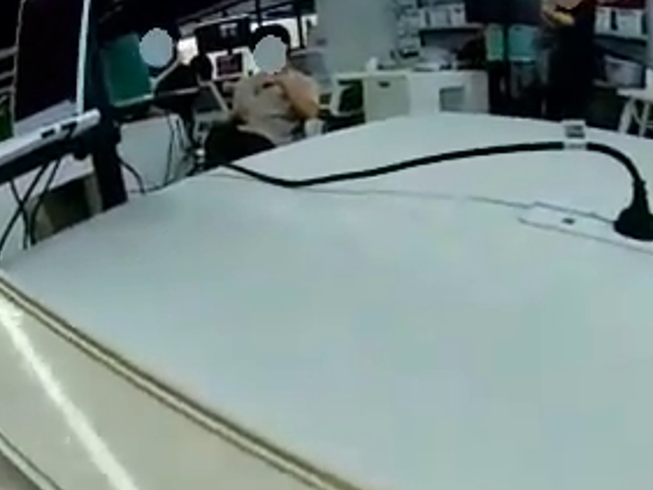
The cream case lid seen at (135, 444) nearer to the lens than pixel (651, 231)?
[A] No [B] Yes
B
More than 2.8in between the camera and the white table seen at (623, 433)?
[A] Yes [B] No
A
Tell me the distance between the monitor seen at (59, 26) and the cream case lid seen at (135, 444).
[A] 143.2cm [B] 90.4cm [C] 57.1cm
C
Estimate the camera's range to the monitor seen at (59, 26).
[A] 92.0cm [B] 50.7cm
B
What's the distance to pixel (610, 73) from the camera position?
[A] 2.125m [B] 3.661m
B
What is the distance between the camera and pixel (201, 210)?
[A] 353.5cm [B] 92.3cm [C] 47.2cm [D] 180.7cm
C
